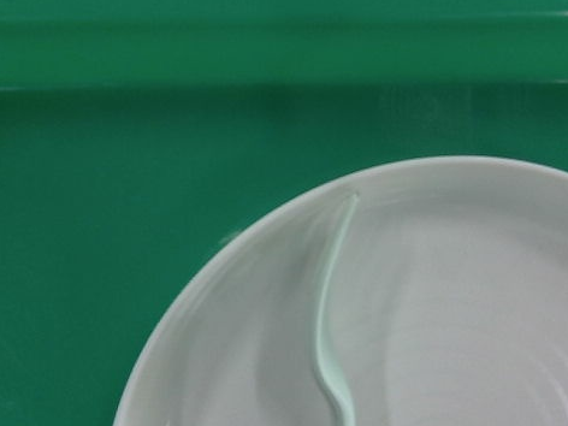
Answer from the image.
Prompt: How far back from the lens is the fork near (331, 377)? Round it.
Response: Roughly 16 centimeters from the viewpoint.

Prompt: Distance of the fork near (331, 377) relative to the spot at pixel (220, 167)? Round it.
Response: Around 7 centimeters, point to point.

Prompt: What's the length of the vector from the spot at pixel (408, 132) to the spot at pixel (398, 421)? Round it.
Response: Best guess: 8 centimeters.

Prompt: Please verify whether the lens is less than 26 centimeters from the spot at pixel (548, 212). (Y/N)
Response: Y

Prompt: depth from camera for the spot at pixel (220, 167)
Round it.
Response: That's 16 centimeters.

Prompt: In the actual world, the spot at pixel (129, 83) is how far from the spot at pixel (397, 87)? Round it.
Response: Straight line: 8 centimeters.

